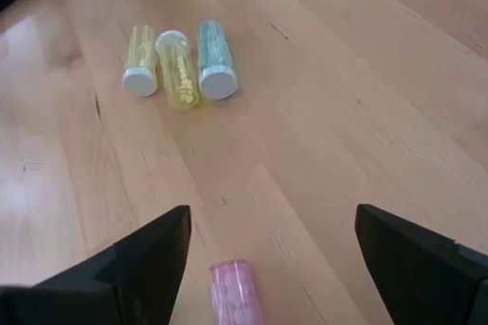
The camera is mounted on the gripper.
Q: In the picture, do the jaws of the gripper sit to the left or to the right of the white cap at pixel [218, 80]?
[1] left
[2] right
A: 2
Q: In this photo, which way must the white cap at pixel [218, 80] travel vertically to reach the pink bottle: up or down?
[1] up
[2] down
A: 2
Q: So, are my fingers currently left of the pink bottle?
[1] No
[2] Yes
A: 1
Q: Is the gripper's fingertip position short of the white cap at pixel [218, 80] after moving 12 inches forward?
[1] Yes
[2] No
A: 2
